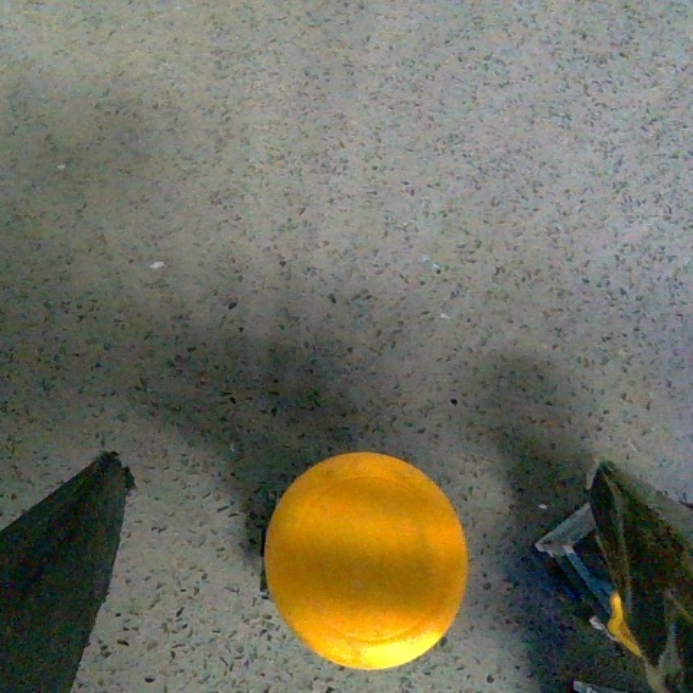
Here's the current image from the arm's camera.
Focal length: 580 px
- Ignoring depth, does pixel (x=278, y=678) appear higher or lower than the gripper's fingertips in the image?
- lower
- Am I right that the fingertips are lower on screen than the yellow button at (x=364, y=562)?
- no
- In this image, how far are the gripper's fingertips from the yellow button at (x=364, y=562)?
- 1.7 cm
